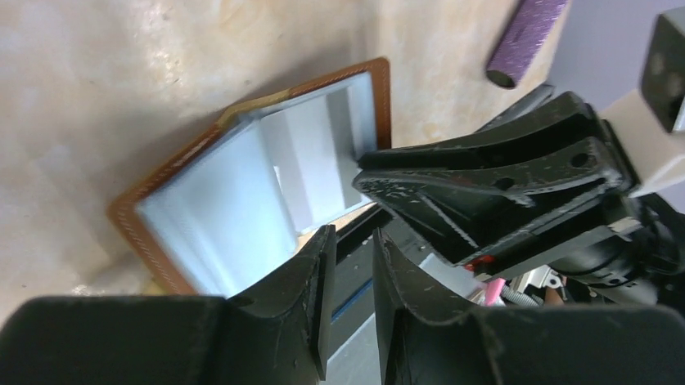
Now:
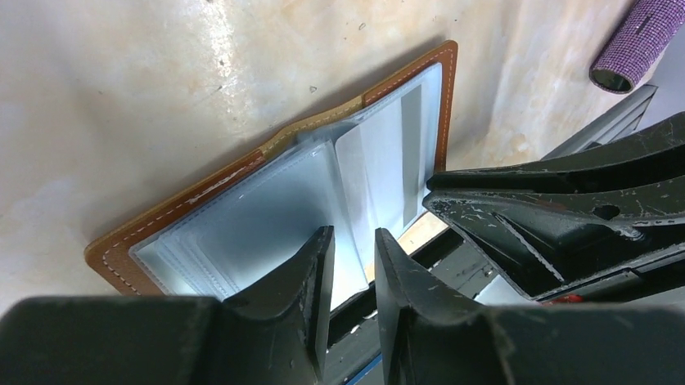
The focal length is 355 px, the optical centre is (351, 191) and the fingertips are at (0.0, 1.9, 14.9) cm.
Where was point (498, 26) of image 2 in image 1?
[394, 36]
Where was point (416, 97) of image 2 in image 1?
[342, 96]
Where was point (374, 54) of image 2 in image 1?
[292, 56]
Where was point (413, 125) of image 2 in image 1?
[341, 117]
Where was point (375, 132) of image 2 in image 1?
[301, 118]
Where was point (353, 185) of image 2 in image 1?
[285, 162]
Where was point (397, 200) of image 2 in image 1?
[334, 182]
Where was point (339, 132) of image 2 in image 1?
[267, 113]
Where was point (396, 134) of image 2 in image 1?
[324, 123]
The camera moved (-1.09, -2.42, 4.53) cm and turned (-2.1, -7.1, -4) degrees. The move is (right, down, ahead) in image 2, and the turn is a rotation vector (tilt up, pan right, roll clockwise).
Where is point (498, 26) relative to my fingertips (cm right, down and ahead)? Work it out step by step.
Same point in image 1: (394, 36)
Lens distortion: small
Corrected for the turn = (394, 36) rotated by (2.1, 7.1, 4) degrees = (452, 21)
Disparity in x = 452 - 498 = -46 px
Pixels from centre = 452 - 351 = 101 px
Depth = (focal length * move right - pixels from centre * move ahead) / disparity = (355 * (-1.09) - 101 * 4.53) / (-46) = (-386.95 - 457.53) / (-46) = -844.48 / (-46) = 18.4 cm
Right of the camera ≈ 7.7 cm
Down from the camera ≈ -8.7 cm
Offset = (right, down, depth) - fingertips = (7.7, -8.7, 18.4) - (0.0, 1.9, 14.9) = (7.7, -10.6, 3.5) cm
Between the fingers? no
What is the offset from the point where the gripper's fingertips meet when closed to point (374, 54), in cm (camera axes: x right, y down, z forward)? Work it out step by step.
Same point in image 1: (292, 56)
Lens distortion: small
Corrected for the turn = (292, 56) rotated by (2.1, 7.1, 4) degrees = (346, 40)
Disparity in x = 346 - 374 = -28 px
Pixels from centre = 346 - 351 = -5 px
Depth = (focal length * move right - pixels from centre * move ahead) / disparity = (355 * (-1.09) - (-5) * 4.53) / (-28) = (-386.95 - (-22.65)) / (-28) = -364.3 / (-28) = 13.0 cm
Right of the camera = (x - centre x) * depth / focal length = (374 - 351) * 13.0 / 355 = 0.8 cm
Down from the camera = (y - centre y) * depth / focal length = (54 - 191) * 13.0 / 355 = -5.0 cm
Offset = (right, down, depth) - fingertips = (0.8, -5.0, 13.0) - (0.0, 1.9, 14.9) = (0.8, -6.9, -1.9) cm
Between the fingers? no
